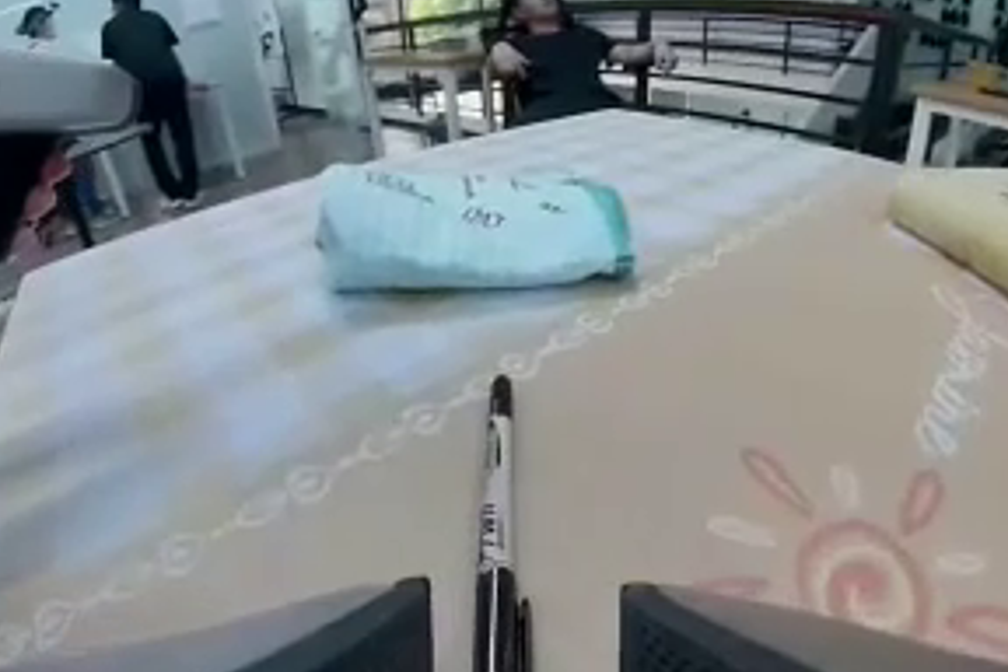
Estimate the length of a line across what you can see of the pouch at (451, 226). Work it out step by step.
Real size: about 18.0 cm
Edge pixels: (316, 231), (627, 221)
Size in pixels = sqrt((627 - 316)^2 + (231 - 221)^2) = 311 px
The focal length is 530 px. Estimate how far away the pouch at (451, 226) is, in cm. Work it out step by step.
Distance from the camera = focal length * real size / size in pixels = 530 * 18.0 / 311 = 30.7 cm
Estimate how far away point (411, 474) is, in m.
0.183
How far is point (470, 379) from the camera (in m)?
0.230
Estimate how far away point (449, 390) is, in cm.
22.4
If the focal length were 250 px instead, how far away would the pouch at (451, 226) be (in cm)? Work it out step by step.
Distance from the camera = focal length * real size / size in pixels = 250 * 18.0 / 311 = 14.5 cm
